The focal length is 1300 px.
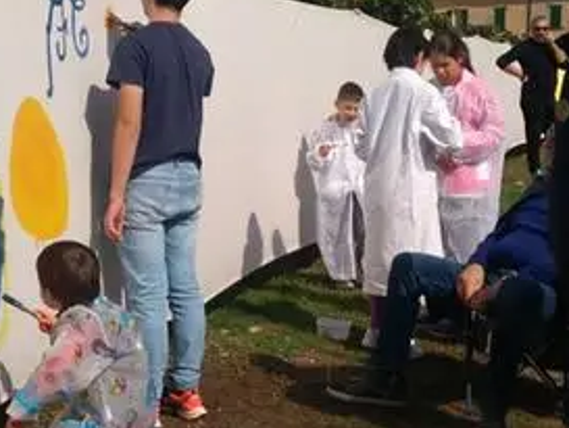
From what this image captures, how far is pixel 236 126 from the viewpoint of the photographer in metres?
8.15

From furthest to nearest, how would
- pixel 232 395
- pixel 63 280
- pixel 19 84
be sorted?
pixel 232 395 → pixel 19 84 → pixel 63 280

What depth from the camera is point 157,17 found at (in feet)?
17.8

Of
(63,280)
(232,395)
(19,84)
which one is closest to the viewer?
(63,280)

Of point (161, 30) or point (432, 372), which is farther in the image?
point (432, 372)

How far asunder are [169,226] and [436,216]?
6.23 ft

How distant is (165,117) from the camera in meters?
5.39

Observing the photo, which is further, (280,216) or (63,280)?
(280,216)

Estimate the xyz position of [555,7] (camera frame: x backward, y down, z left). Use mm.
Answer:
(-80800, -12639, -16581)

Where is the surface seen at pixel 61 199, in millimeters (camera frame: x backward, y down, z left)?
(-5595, -63, 963)

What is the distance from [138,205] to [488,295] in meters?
1.50

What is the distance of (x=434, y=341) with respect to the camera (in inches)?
301

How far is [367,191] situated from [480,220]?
759mm

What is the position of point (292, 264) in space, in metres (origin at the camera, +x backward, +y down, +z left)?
(-10.31, 0.40, -0.06)

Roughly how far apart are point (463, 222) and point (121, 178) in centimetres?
261

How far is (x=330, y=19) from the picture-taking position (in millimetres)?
10677

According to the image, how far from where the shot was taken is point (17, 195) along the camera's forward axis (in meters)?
5.15

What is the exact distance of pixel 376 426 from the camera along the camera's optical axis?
5936 mm

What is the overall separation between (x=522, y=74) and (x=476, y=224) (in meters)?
2.54

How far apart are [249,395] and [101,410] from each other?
2.24 metres

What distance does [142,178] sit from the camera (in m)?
5.42

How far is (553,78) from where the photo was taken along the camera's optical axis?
29.6ft

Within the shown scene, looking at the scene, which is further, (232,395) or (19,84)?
(232,395)
